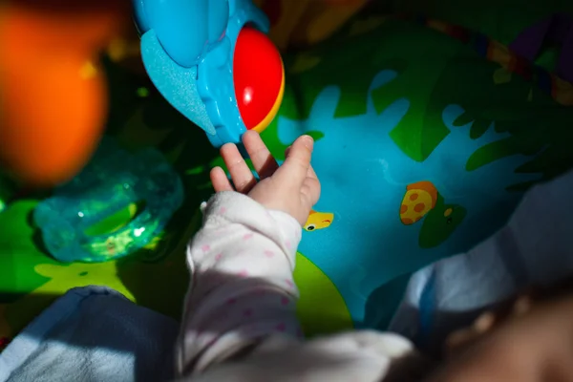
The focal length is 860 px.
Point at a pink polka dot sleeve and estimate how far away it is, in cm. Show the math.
Position in the image: (237, 282)
Edges: (201, 371), (260, 205)
Size in pixels = sqrt((260 - 201)^2 + (371 - 205)^2) = 176 px
Physical size ≈ 9.3 cm
Distance from the camera = focal length * physical size / size in pixels = 860 * 9.3 / 176 = 45.4 cm
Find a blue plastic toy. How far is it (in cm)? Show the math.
Position in the image: (108, 200)
Edges: (45, 242), (171, 169)
Size in pixels = sqrt((171 - 45)^2 + (242 - 169)^2) = 146 px
Physical size ≈ 10.1 cm
Distance from the camera = focal length * physical size / size in pixels = 860 * 10.1 / 146 = 59.5 cm
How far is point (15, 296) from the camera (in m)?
0.558
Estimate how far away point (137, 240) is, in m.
0.576
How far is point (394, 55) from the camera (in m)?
0.617
